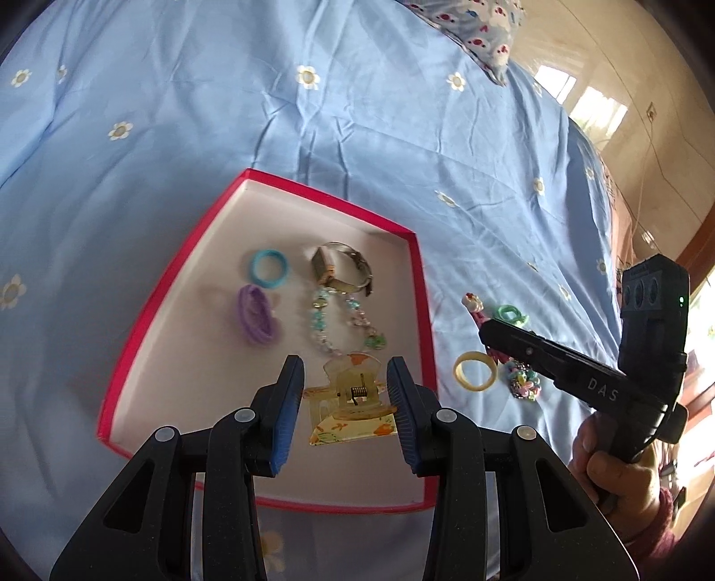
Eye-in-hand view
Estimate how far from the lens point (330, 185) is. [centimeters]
~36.3 cm
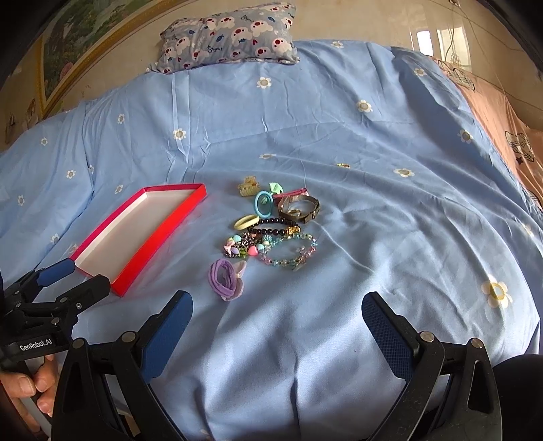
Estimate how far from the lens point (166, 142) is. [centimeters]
~58.7 cm
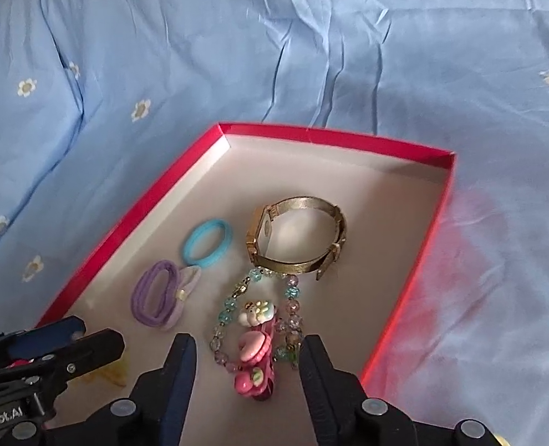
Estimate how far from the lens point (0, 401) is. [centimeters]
~8.7 cm
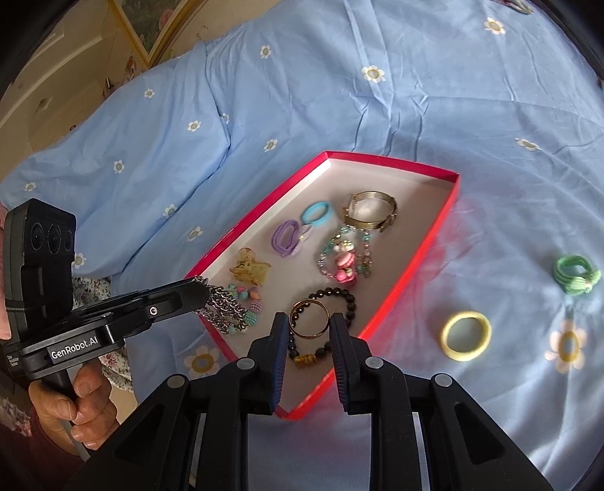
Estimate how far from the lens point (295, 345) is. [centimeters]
~18.4 cm
